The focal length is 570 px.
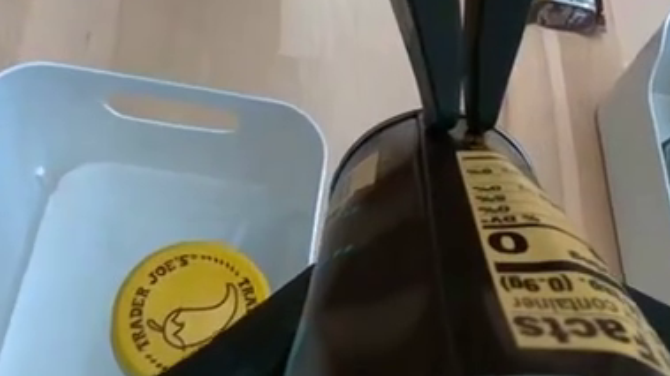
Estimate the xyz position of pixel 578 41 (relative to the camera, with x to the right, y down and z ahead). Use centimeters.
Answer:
(17.4, -10.5, 39.9)

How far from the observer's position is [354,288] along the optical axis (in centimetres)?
7.1

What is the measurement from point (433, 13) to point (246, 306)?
0.12 metres

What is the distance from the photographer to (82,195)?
0.31 m

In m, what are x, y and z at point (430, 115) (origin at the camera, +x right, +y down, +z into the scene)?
(0.019, -0.015, 0.114)

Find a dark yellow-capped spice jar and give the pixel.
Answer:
(476, 341)

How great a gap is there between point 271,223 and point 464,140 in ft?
0.70

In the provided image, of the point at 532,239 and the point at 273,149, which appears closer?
the point at 532,239

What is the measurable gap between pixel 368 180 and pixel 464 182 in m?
0.02

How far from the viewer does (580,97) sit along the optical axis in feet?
1.25

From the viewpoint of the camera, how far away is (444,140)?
0.11 m

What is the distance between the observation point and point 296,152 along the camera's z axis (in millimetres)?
275

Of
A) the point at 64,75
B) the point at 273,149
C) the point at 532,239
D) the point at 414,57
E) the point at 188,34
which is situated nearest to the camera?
the point at 532,239

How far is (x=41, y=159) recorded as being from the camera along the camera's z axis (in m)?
0.28

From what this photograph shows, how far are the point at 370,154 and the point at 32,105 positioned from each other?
0.19 meters

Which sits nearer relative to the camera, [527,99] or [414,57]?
[414,57]

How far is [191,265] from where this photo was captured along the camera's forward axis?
0.636ft

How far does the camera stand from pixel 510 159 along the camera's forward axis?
0.10 metres
